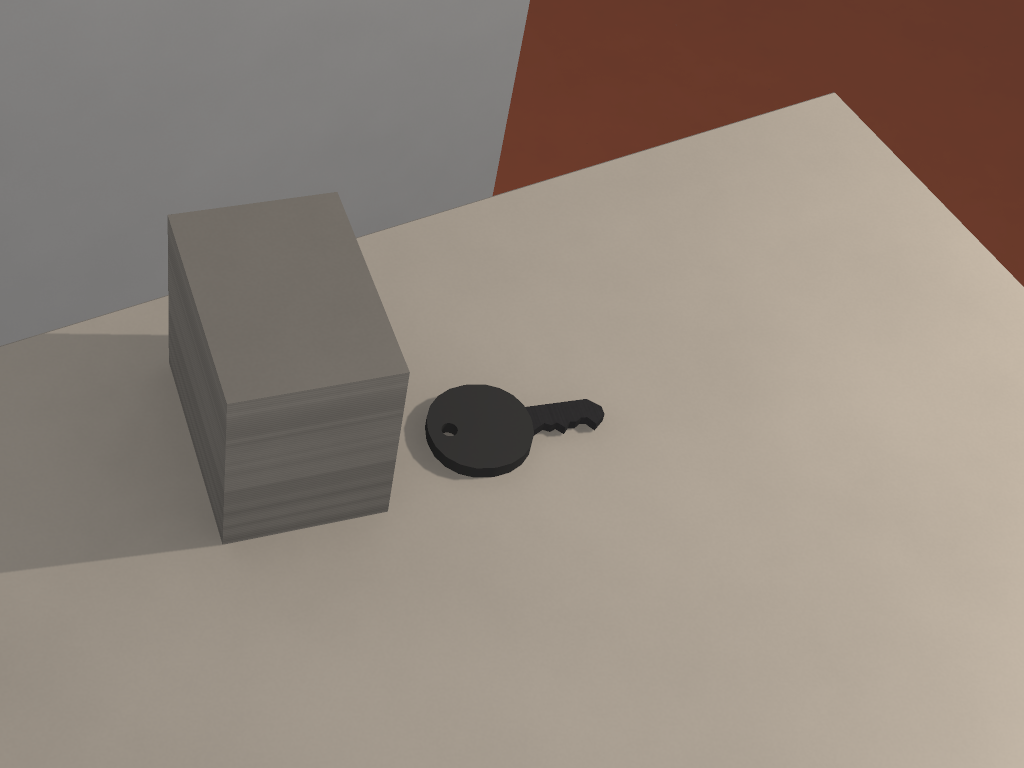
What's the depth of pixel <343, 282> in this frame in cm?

Approx. 36.7 cm

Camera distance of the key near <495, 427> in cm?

Approx. 40.7 cm

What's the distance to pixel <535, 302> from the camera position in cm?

Approx. 44.1 cm

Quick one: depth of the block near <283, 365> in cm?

Approx. 35.0 cm

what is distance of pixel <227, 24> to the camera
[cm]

Approx. 60.6 cm

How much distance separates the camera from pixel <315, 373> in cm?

Approx. 35.0 cm

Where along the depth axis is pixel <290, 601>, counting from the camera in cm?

Approx. 37.2 cm

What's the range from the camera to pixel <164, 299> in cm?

Approx. 42.3 cm

